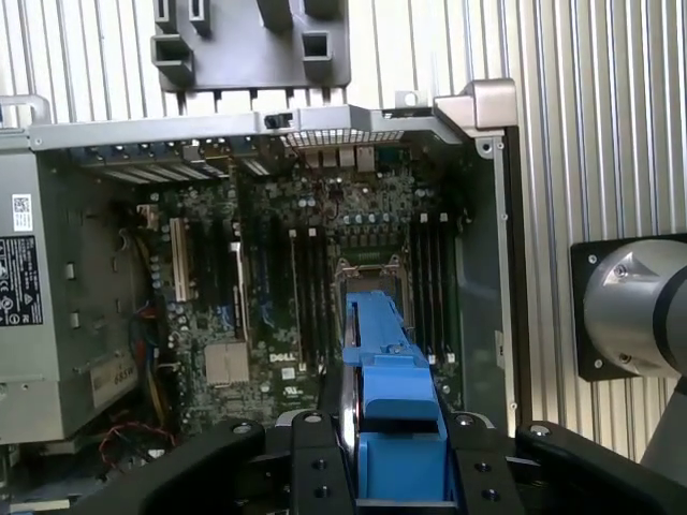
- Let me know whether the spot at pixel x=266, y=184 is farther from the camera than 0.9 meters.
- no
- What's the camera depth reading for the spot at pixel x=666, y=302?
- around 0.382 meters
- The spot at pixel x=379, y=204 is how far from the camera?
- around 0.449 meters
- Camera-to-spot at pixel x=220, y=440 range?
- around 0.099 meters
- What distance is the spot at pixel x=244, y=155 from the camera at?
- around 0.337 meters
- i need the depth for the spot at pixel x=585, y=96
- around 0.466 meters
